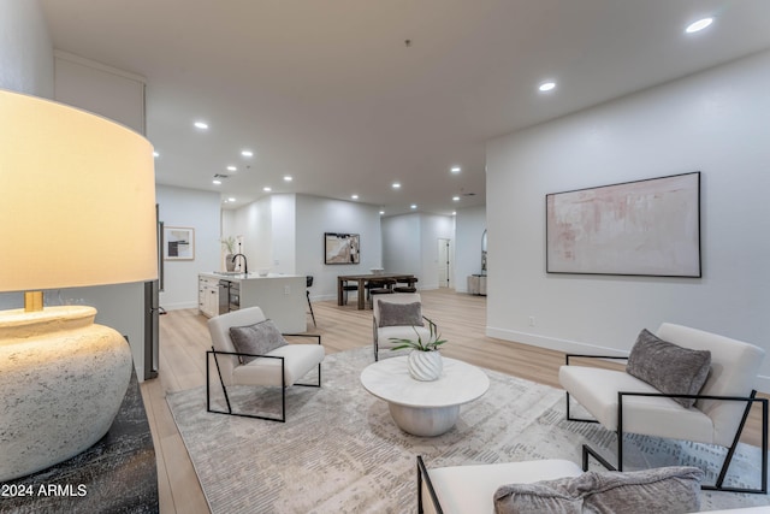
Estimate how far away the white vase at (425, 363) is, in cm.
235.2
